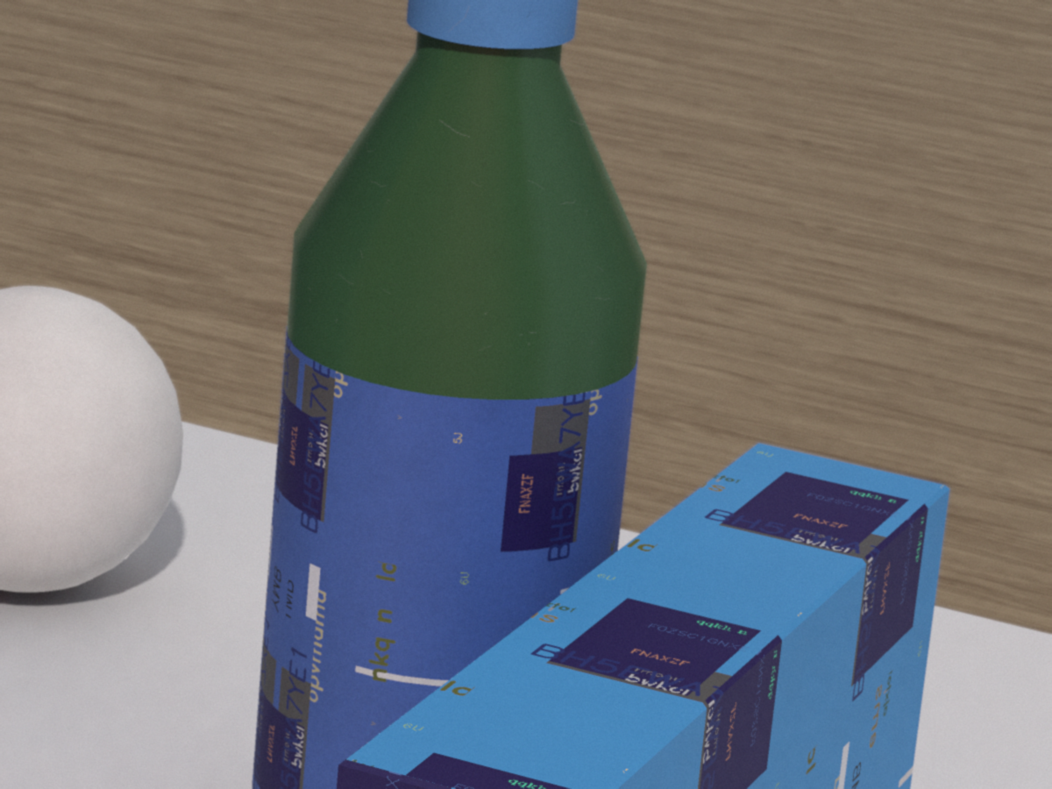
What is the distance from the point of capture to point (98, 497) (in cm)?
85.2

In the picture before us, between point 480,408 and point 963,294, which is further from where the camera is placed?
point 963,294

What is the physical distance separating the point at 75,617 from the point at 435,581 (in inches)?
7.01

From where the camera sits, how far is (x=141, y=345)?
2.853 ft

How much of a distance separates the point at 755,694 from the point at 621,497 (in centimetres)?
9.8

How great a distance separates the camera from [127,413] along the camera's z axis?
2.806 ft

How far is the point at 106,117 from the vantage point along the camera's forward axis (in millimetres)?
4295

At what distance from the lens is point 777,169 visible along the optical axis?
4.343 meters

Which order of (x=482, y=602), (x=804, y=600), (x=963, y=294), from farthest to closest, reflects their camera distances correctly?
1. (x=963, y=294)
2. (x=482, y=602)
3. (x=804, y=600)

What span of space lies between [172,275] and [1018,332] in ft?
2.653

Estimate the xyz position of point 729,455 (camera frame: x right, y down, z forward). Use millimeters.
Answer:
(174, 52, 3440)

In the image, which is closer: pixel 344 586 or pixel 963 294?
pixel 344 586

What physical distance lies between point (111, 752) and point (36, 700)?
2.9 centimetres

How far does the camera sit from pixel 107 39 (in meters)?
4.622

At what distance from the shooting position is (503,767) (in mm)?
593

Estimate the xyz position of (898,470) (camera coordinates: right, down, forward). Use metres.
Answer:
(0.318, 0.065, 3.443)

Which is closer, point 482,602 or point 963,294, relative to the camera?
point 482,602

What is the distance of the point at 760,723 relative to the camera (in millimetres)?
651

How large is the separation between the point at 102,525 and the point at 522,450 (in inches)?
6.84

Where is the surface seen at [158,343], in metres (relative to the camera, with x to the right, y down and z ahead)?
(-0.328, -0.046, 3.589)

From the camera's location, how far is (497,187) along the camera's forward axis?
0.702 metres

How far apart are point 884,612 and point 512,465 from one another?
0.070m

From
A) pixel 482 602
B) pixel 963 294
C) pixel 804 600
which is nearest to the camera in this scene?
pixel 804 600
